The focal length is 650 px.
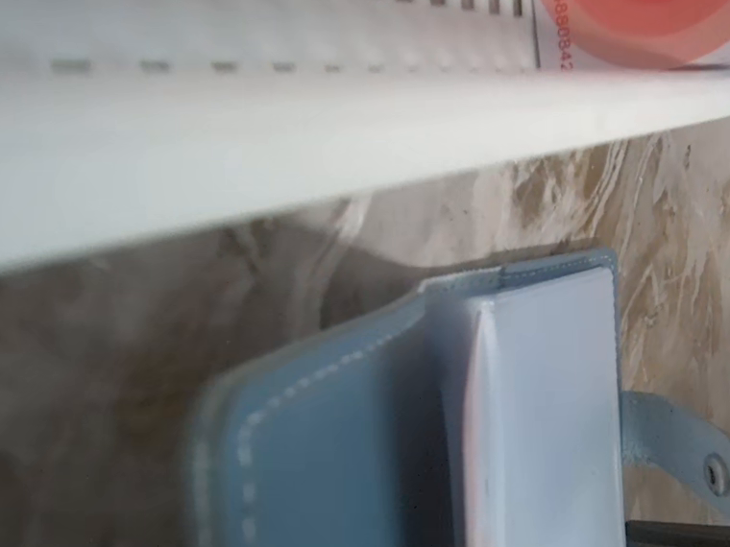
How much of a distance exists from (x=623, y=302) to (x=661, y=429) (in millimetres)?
43

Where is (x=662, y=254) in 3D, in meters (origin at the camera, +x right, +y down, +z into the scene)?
(0.105, -0.006, 0.214)

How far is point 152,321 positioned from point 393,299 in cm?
4.4

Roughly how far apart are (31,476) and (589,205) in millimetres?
143

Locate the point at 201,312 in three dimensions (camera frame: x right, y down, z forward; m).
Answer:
(-0.021, 0.005, 0.091)

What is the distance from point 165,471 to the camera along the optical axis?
3.41 inches

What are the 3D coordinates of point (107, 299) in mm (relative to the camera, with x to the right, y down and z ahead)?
(-29, 4, 83)

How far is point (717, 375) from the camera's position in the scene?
267mm

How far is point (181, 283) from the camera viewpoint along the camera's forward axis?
0.089m

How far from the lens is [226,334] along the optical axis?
0.093m

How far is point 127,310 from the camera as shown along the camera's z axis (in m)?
0.084

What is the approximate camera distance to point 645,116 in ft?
0.311

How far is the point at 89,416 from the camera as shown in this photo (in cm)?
8.1

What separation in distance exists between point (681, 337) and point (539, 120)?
193 millimetres

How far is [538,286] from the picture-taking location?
0.433 ft

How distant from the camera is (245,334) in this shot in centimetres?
9.5
